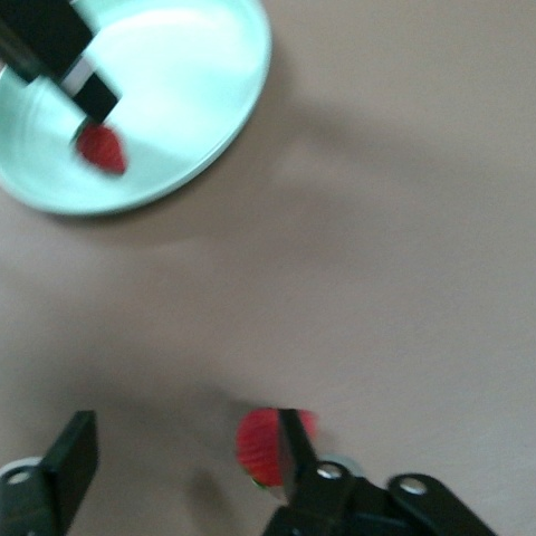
[INFO] TCP lateral offset to the round pale mint-green plate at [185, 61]: left 0.008 metres
[INFO] range to the round pale mint-green plate: 0.294 metres
[INFO] depth of the small red strawberry at [98, 145]: 0.262 metres
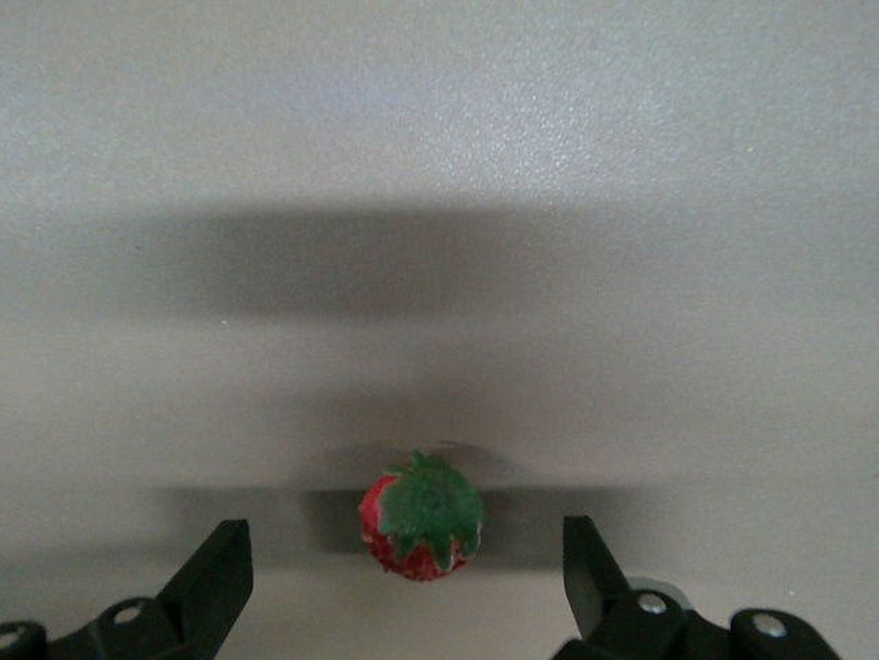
[INFO] TCP lateral offset to the small red strawberry: right 0.005 metres
[INFO] range to the small red strawberry: 0.136 metres
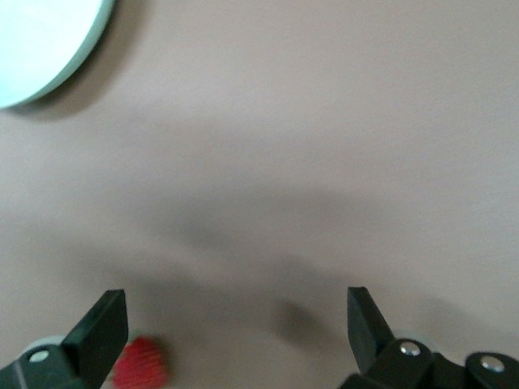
[INFO] TCP lateral offset to the small red strawberry: left 0.064 metres
[INFO] range to the small red strawberry: 0.228 metres
